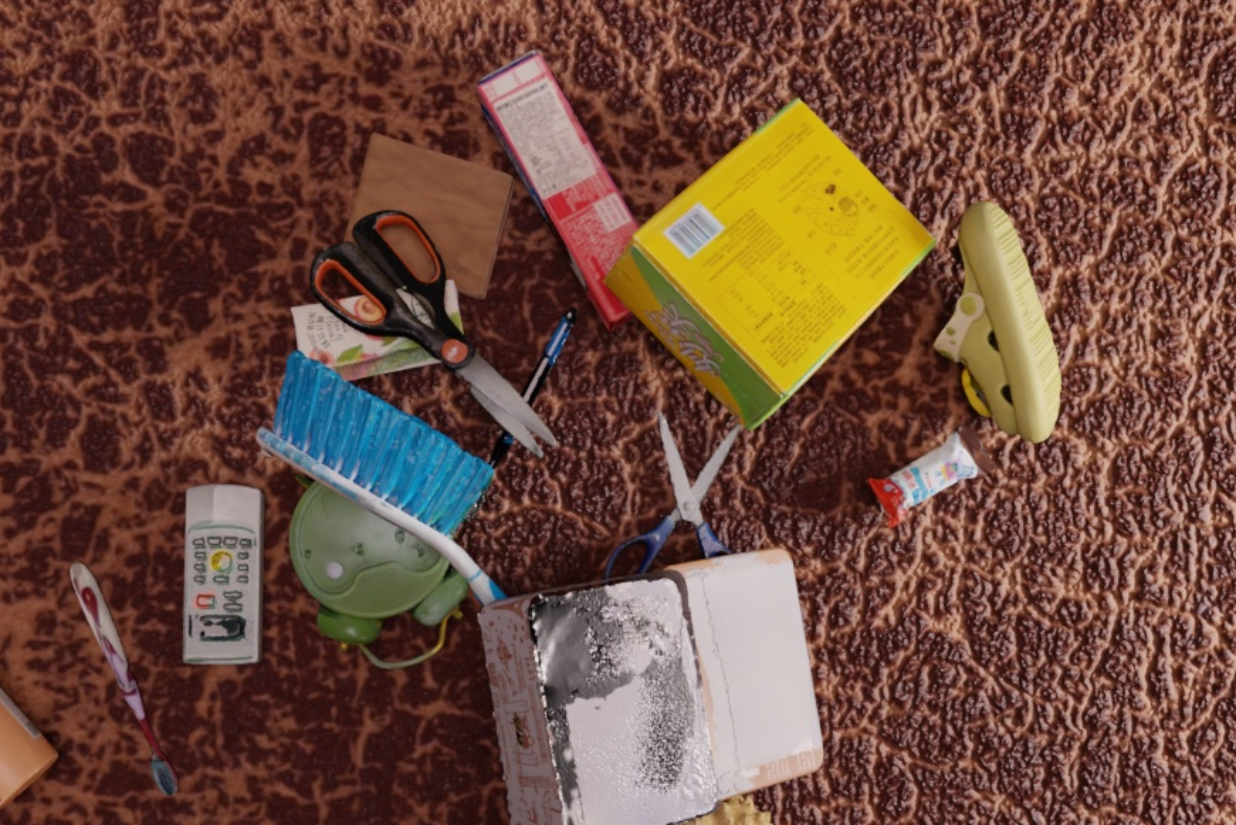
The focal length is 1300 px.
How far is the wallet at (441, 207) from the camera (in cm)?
100.2
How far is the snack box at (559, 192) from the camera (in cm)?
99.4
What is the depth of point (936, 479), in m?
1.016
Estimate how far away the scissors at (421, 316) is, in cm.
95.0
